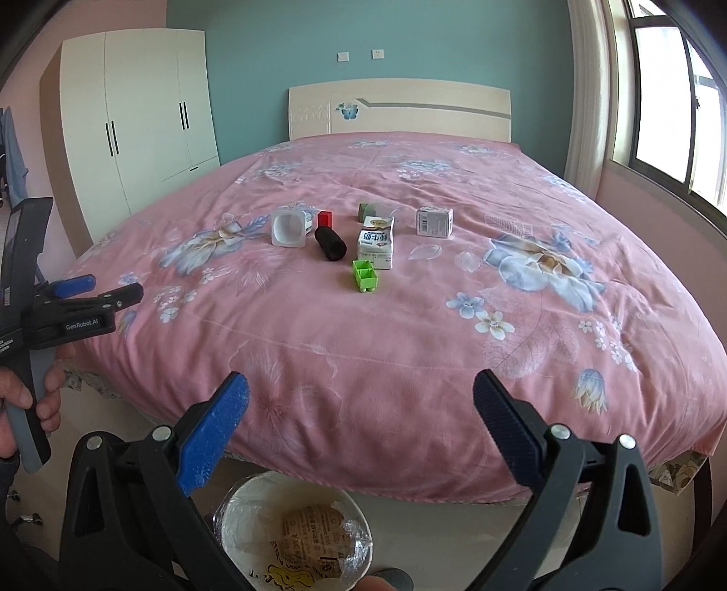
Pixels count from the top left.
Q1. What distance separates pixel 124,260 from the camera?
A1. About 49.0 cm.

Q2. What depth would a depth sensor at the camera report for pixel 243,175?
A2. About 103.7 cm.

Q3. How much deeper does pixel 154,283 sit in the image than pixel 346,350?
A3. About 12.9 cm.

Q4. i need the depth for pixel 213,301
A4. About 33.6 cm.

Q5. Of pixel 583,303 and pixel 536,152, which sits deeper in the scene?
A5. Pixel 536,152.

